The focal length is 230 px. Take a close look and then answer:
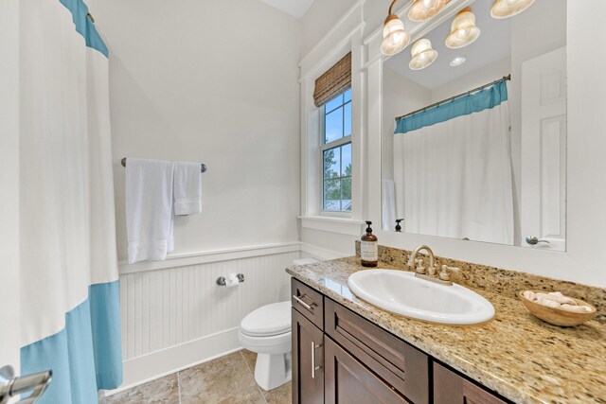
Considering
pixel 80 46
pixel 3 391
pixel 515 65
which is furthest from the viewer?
pixel 80 46

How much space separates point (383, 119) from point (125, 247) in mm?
1824

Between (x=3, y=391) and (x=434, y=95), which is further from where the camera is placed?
(x=434, y=95)

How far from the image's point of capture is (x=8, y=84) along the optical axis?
563mm

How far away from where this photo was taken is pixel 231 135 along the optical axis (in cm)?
184

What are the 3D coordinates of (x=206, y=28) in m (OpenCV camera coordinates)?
(-0.74, -1.34, 1.75)

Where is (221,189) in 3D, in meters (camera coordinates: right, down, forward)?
(-0.65, -0.10, 1.81)

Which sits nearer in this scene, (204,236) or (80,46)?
(80,46)

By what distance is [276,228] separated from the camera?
206 cm

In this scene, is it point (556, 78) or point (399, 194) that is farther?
point (399, 194)

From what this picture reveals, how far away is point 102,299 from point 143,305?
1.13ft

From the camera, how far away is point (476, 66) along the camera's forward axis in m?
0.95

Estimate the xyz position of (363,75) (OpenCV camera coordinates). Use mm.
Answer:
(394, -832, 1491)

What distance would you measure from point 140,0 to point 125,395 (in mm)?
2577

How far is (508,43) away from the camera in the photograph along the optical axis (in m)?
0.86

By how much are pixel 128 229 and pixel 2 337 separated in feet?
3.36

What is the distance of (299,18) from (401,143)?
1.76 metres

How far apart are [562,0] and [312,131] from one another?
5.18 feet

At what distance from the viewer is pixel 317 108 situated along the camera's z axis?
2.14m

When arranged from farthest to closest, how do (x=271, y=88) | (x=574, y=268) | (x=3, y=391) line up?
(x=271, y=88) > (x=574, y=268) > (x=3, y=391)

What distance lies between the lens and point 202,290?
1729 mm

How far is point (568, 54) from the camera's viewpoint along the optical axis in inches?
28.9

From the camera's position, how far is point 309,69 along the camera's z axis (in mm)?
2014
